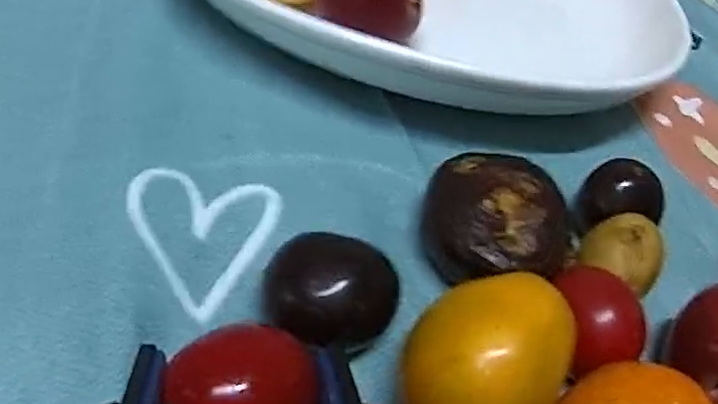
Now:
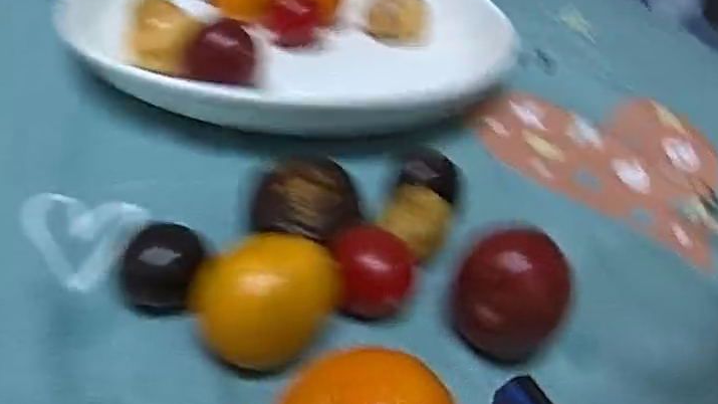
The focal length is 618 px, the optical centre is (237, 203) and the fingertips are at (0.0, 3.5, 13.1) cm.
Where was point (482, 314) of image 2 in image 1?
[712, 386]
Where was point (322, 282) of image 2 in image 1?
[565, 350]
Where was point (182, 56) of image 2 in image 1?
out of view
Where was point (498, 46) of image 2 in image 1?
[672, 28]
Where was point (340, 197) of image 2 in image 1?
[545, 212]
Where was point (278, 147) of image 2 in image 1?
[435, 120]
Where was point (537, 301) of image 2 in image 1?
out of view
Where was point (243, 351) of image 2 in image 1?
out of view
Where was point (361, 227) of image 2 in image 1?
[584, 266]
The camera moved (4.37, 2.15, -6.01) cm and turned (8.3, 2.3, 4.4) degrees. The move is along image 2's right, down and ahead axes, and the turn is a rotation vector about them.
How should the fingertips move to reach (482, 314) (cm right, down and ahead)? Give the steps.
Match in image 1: (712, 386)
Lens distortion: too large to triangulate
Estimated depth ≈ 17.4 cm
Right of the camera ≈ 7.4 cm
Down from the camera ≈ 3.3 cm
From the fingertips = (right, down, depth) - fingertips = (7.4, 3.3, 17.4) - (0.0, 3.5, 13.1) = (7.4, -0.2, 4.3) cm
Between the fingers? no
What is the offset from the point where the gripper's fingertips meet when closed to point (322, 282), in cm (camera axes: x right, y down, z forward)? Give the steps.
Match in image 1: (565, 350)
Lens distortion: too large to triangulate
Estimated depth ≈ 17.2 cm
Right of the camera = (x - centre x) · depth / focal length = (322 - 237) · 17.2 / 618 = 2.4 cm
Down from the camera = (y - centre y) · depth / focal length = (282 - 203) · 17.2 / 618 = 2.2 cm
From the fingertips = (right, down, depth) - fingertips = (2.4, 2.2, 17.2) - (0.0, 3.5, 13.1) = (2.4, -1.3, 4.1) cm
Between the fingers? no
